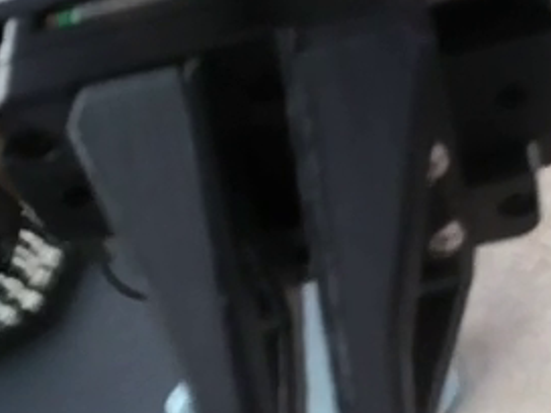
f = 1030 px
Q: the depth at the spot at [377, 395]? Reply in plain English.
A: It's 13.3 centimeters away.
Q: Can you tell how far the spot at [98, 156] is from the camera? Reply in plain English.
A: 15.2 centimeters or so.
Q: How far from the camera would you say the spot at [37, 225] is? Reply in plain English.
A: Roughly 96.9 centimeters from the viewpoint.
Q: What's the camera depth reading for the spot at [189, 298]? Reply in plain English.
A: 14.2 centimeters, roughly.
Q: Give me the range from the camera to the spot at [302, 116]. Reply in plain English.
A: Around 14.4 centimeters.
